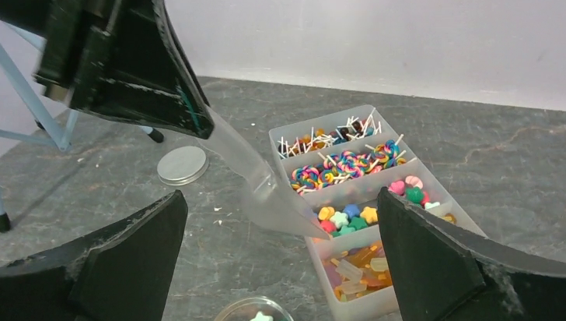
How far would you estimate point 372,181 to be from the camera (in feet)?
1.426

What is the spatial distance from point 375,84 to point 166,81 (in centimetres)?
55.1

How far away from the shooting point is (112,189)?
1.792 ft

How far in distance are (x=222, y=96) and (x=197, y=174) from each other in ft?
0.804

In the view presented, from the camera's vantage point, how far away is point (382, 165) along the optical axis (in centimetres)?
47.4

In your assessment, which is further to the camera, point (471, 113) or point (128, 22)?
point (471, 113)

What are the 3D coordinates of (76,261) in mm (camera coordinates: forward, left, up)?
(74, 46, -22)

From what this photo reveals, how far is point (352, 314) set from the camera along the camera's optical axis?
12.69 inches

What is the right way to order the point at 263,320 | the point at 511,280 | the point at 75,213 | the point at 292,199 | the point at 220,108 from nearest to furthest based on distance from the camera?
the point at 511,280 < the point at 292,199 < the point at 263,320 < the point at 75,213 < the point at 220,108

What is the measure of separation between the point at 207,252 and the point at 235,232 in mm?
44

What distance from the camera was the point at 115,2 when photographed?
0.527 ft

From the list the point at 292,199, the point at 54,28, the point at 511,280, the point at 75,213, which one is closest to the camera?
the point at 511,280

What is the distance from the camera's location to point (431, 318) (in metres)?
0.095

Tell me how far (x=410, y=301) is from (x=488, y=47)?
0.593 metres

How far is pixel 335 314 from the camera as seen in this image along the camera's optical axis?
0.336 meters

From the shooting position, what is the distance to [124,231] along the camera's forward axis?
0.096m

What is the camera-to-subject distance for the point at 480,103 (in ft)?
2.051

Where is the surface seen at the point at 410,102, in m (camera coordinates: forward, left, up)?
(0.624, -0.238, 0.108)

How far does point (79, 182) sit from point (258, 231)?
0.338 m

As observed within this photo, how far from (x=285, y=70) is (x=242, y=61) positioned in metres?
0.105

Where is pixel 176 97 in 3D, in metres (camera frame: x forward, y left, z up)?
(0.209, 0.067, 0.039)

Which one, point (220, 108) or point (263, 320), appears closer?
point (263, 320)
